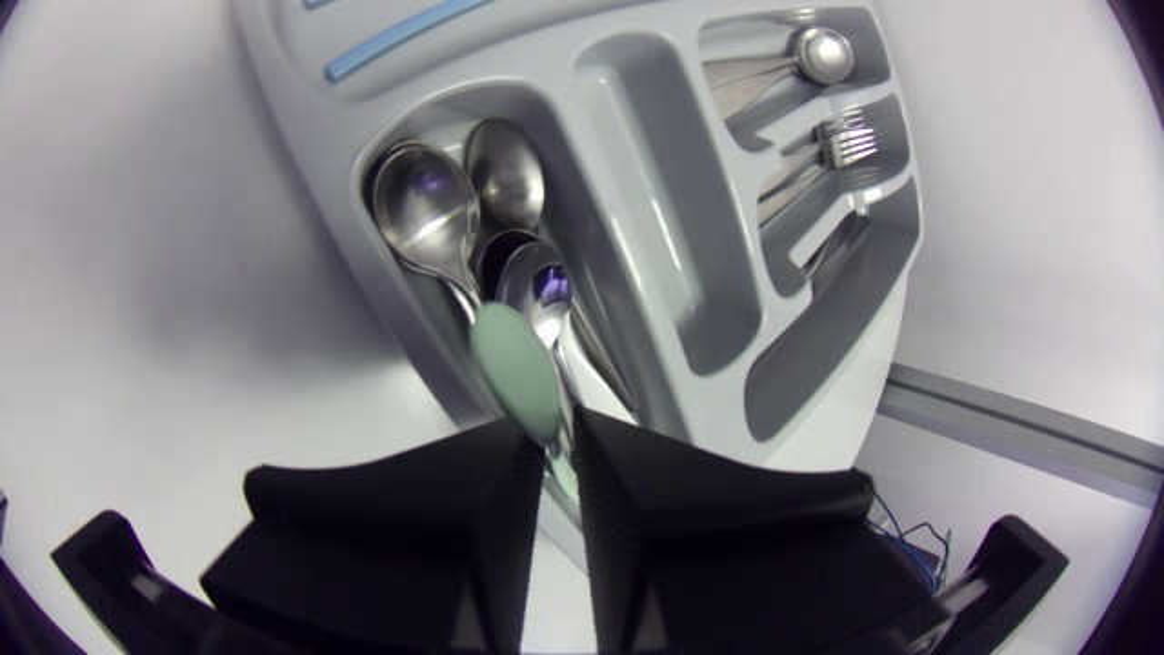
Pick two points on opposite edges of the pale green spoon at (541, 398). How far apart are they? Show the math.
True size ≈ 1.2 cm
Endpoints: (511, 418), (558, 387)
Size in pixels = √((558 - 511)² + (418 - 387)²) = 56 px
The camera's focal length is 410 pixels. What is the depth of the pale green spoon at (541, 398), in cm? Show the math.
Depth = focal length × true size / size in pixels = 410 × 1.2 / 56 = 8.8 cm
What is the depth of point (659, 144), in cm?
14.3
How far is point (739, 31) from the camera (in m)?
0.17
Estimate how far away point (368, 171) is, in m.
0.10
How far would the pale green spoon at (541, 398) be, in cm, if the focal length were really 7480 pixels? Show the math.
Depth = focal length × true size / size in pixels = 7480 × 1.2 / 56 = 160.3 cm
